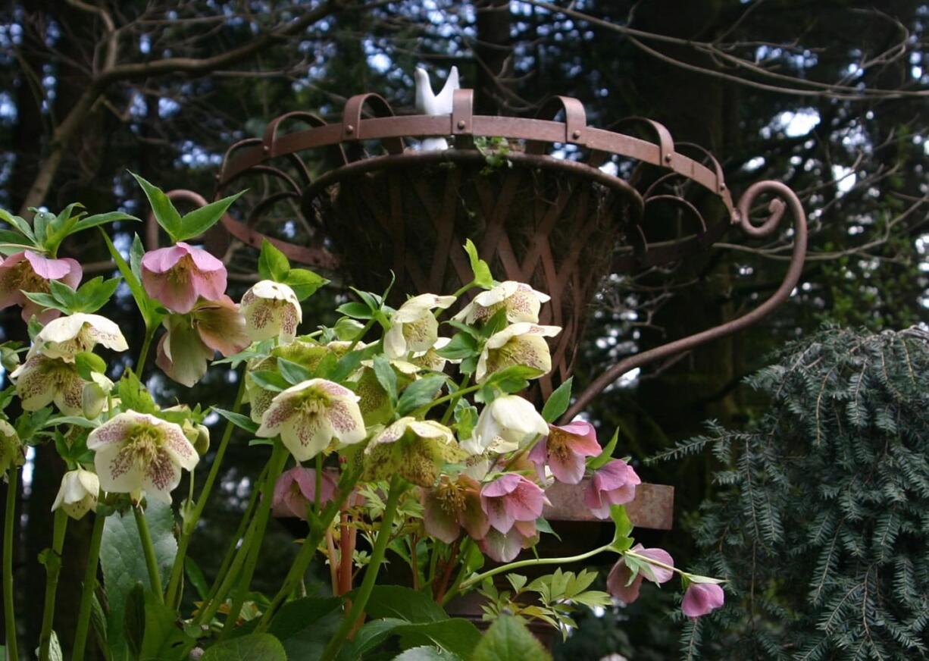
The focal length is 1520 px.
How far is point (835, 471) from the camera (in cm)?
138.5
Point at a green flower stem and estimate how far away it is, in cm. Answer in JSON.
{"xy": [201, 502], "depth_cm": 100.8}
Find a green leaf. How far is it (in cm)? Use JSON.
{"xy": [204, 217], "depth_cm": 94.8}
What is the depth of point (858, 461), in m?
1.374
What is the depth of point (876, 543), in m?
1.311
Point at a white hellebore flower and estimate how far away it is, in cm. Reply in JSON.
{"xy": [141, 455], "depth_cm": 90.7}
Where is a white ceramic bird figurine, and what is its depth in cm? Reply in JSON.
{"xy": [435, 103], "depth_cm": 141.6}
